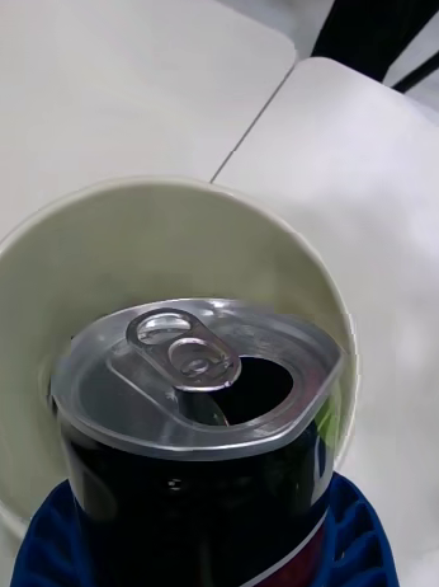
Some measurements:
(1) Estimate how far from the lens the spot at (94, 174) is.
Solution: 21.8 inches
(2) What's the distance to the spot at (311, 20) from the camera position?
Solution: 78.7 inches
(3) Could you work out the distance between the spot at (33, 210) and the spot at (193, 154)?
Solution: 7.4 inches
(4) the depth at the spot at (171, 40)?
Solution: 25.6 inches
